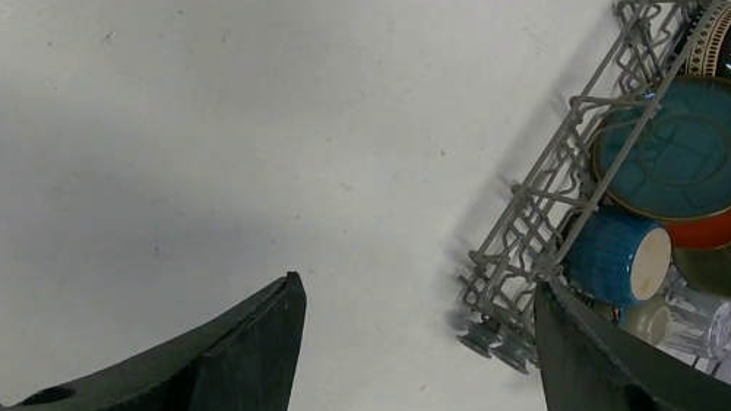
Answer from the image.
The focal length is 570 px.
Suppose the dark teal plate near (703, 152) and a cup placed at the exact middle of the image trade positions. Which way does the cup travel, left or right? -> Right
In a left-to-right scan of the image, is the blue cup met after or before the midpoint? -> After
